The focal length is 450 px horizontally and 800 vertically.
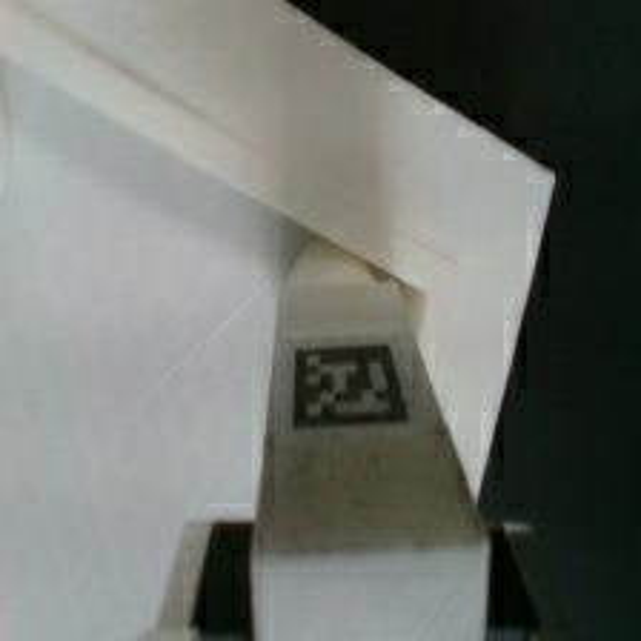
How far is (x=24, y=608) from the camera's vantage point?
155 mm

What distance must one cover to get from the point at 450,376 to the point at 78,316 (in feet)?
0.371

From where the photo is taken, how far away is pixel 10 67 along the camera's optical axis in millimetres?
127

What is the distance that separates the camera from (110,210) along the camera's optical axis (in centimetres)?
13.6

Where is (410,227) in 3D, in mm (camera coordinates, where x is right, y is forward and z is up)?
(23, 119, 13)

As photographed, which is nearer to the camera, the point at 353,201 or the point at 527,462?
the point at 353,201

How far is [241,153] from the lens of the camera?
112 mm

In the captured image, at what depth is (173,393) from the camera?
0.147 metres

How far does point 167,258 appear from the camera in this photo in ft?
0.460

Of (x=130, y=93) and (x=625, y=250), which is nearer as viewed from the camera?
(x=130, y=93)

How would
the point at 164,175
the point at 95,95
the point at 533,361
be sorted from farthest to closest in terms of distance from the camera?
1. the point at 533,361
2. the point at 164,175
3. the point at 95,95

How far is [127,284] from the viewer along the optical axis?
141 millimetres

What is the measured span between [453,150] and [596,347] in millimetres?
81

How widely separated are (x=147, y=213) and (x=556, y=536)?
0.159 m

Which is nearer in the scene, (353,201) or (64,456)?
(353,201)

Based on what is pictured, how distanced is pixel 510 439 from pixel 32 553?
0.166 m

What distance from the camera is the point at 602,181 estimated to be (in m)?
0.149

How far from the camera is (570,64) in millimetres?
142

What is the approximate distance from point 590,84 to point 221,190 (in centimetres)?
11.8

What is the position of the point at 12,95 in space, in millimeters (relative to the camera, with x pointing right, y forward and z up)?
(-89, 129, 35)

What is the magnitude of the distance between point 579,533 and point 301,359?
140 mm

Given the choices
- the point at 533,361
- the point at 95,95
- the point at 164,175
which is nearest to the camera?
the point at 95,95

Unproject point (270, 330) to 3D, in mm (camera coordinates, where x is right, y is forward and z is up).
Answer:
(-18, 147, -3)
